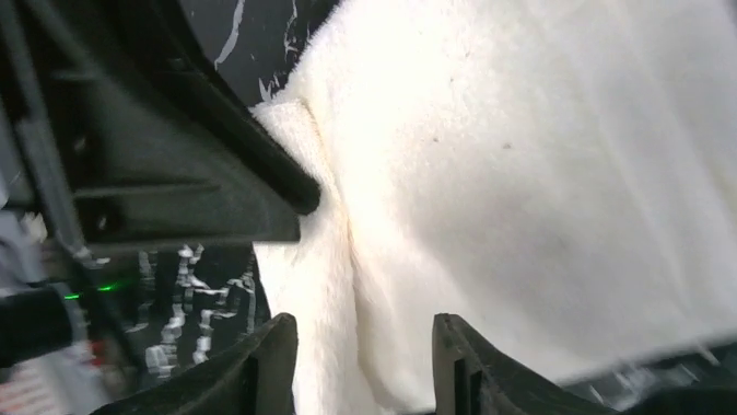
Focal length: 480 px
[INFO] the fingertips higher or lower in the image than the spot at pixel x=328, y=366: higher
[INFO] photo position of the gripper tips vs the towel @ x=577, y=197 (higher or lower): lower
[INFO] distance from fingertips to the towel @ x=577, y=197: 8.1 centimetres
